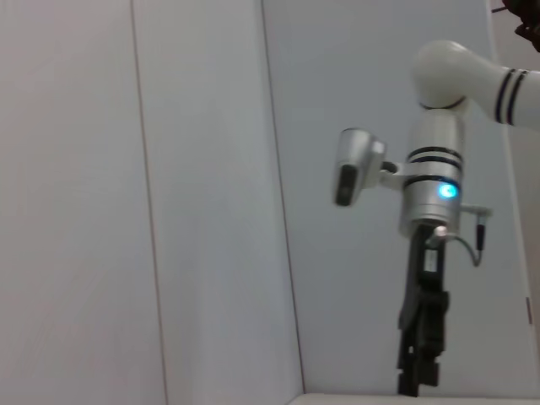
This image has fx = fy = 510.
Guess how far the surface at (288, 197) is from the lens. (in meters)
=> 0.952 m
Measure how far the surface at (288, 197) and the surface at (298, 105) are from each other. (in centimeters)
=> 16.9 cm
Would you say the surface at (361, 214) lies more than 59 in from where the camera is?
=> nope
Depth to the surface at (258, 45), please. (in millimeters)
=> 971 mm
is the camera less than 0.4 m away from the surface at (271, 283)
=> nope
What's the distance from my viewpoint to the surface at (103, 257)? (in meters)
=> 0.543 m
